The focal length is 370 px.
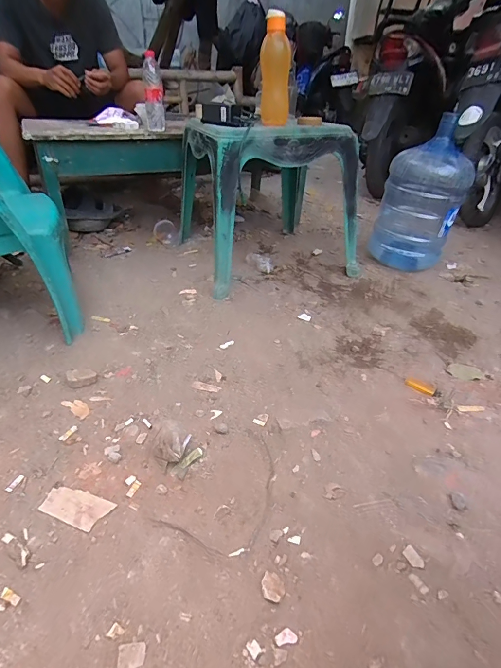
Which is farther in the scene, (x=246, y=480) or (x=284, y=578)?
(x=246, y=480)

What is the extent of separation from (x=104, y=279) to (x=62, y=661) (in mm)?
977

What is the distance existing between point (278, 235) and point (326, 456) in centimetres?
109.3

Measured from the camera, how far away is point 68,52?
4.751ft

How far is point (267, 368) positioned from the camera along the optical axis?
0.863 metres

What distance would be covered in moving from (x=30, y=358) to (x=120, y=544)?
506 millimetres

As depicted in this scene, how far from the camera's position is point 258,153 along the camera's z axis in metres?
0.962

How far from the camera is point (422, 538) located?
546mm

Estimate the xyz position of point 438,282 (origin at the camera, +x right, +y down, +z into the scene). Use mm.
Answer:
(637, -175, 1243)

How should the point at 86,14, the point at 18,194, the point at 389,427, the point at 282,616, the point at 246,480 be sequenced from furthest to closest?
the point at 86,14 > the point at 18,194 > the point at 389,427 > the point at 246,480 > the point at 282,616

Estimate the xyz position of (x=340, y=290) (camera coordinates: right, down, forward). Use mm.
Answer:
(292, -139, 1190)

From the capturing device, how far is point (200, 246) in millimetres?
1424

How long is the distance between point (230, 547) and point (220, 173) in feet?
2.725

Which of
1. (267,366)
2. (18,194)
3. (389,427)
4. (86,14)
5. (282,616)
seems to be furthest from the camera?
(86,14)

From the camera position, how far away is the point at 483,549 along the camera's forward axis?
0.541 meters

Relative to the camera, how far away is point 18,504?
56.8 centimetres

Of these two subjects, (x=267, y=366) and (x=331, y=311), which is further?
(x=331, y=311)

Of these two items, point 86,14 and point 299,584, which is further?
point 86,14

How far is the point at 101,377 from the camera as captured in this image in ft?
2.663

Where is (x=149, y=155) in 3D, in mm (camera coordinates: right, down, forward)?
(-344, -608, 1251)

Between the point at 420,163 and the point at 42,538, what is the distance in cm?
131.4

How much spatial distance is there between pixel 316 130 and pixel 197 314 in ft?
1.980

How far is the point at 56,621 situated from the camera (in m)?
0.454
